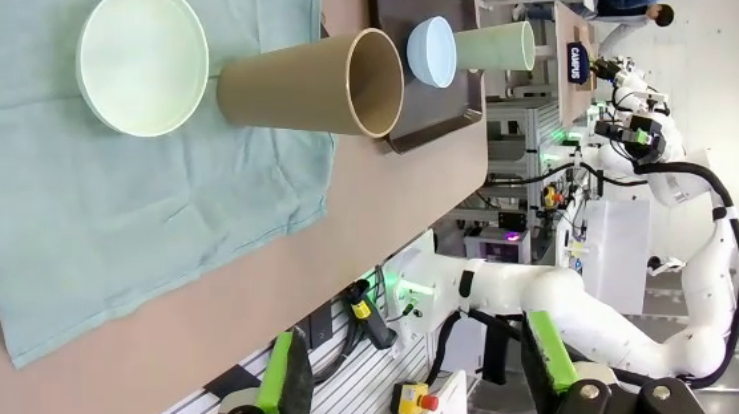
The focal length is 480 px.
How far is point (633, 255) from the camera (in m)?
2.469
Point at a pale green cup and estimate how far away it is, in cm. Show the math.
Location: (503, 47)
Endpoints: (456, 45), (533, 45)
Span in the image = 533 - 456 = 77 px
Actual span: about 13.7 cm
Depth = focal length * actual span / span in the image = 480 * 13.7 / 77 = 85.4 cm
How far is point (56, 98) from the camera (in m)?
0.301
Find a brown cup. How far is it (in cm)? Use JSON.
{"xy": [340, 82], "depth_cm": 35.2}
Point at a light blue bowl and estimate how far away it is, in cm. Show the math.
Location: (432, 52)
Endpoints: (431, 19), (431, 85)
Span in the image = 85 - 19 = 66 px
Actual span: about 11.0 cm
Depth = focal length * actual span / span in the image = 480 * 11.0 / 66 = 80.0 cm
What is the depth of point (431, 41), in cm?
75.5
